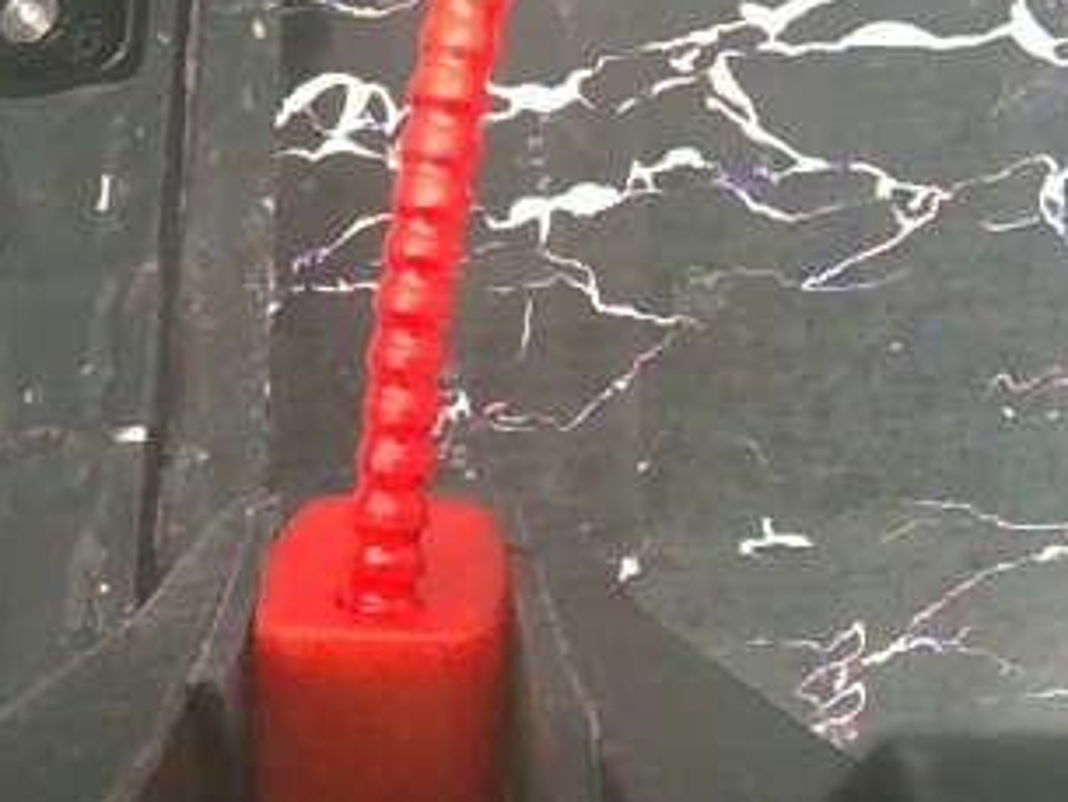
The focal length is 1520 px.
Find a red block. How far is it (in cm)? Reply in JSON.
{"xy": [372, 695], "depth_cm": 10.5}
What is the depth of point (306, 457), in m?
0.401
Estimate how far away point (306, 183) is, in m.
0.428
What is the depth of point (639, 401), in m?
0.376
